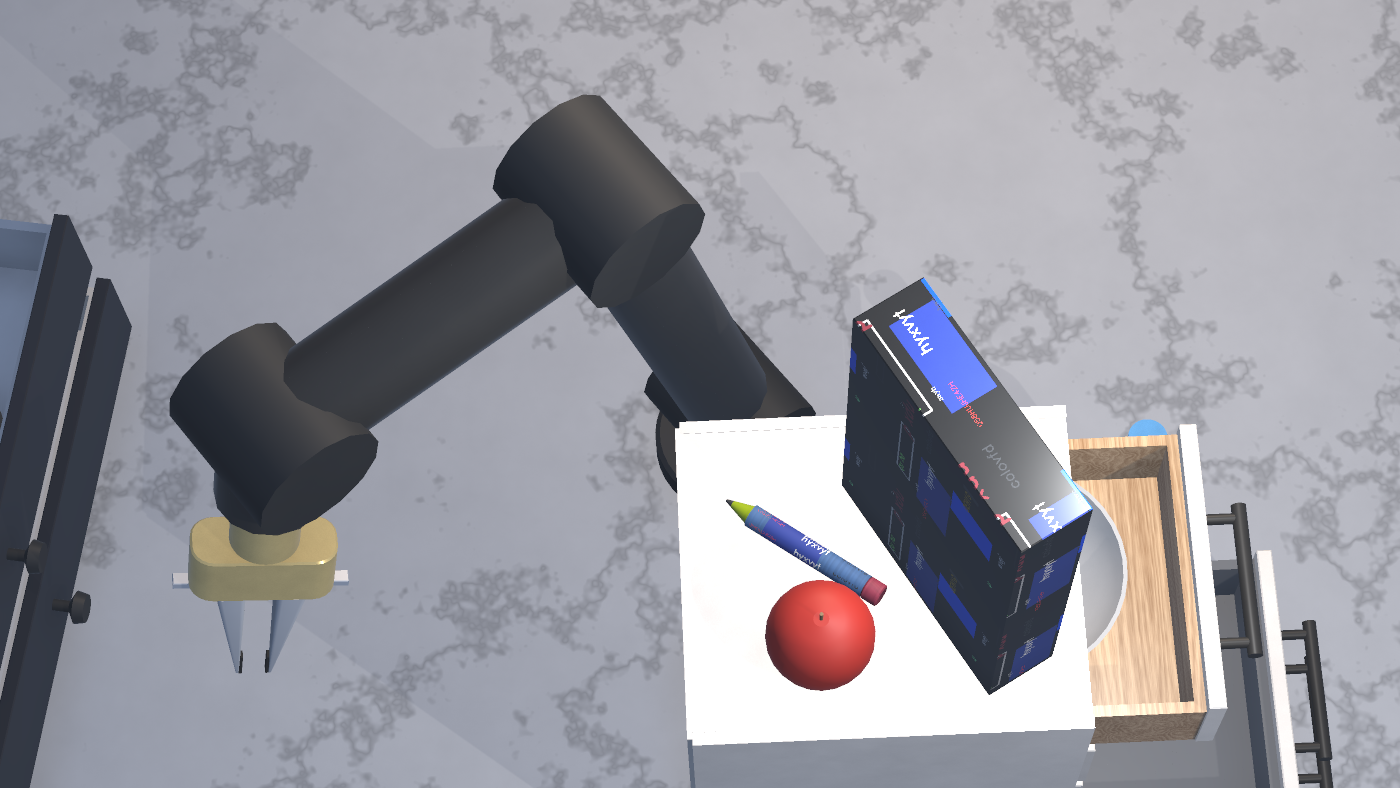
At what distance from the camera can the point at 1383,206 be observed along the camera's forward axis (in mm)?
2771

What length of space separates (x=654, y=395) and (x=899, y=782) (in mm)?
502

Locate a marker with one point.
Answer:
(810,552)

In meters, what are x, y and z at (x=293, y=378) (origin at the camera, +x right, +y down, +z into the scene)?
(-0.272, -0.010, 2.085)

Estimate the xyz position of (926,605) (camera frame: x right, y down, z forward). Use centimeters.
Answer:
(15.6, 14.6, 214.3)

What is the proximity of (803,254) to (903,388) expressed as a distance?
2.861 ft

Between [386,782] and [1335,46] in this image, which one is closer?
[386,782]

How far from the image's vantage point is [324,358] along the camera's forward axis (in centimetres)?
208.3

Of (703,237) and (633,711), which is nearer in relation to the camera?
(633,711)

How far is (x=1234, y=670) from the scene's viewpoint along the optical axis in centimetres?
249.9

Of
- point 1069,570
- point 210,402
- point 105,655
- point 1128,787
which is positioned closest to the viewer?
point 1069,570

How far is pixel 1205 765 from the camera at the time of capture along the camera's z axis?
2.47 meters

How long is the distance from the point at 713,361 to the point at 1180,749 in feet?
1.61

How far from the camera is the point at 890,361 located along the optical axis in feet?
6.25

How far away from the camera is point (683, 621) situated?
214.4cm

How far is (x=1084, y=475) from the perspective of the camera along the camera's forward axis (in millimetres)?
2264

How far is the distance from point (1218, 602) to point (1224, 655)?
0.148 feet

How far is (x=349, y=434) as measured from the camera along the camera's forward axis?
2077 mm
